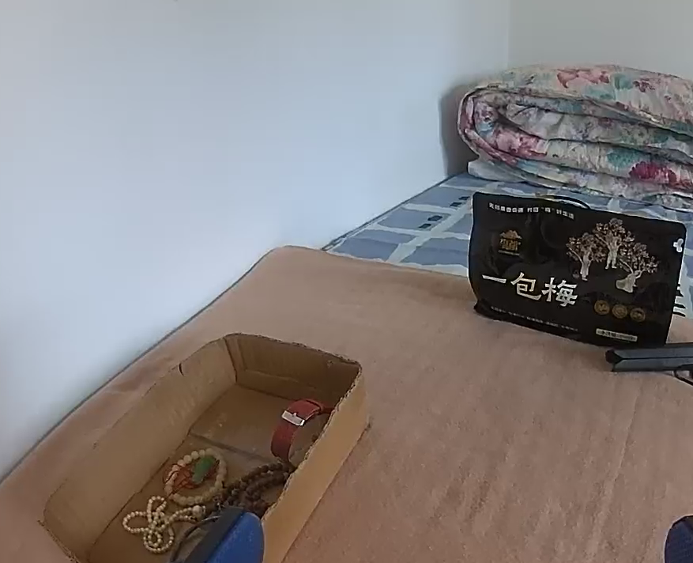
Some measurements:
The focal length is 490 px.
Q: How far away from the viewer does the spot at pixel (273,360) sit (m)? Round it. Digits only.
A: 0.45
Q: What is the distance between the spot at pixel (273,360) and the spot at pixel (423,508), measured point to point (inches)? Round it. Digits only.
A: 8
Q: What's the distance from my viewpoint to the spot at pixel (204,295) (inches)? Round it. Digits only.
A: 27
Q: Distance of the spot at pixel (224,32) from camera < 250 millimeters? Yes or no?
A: No.
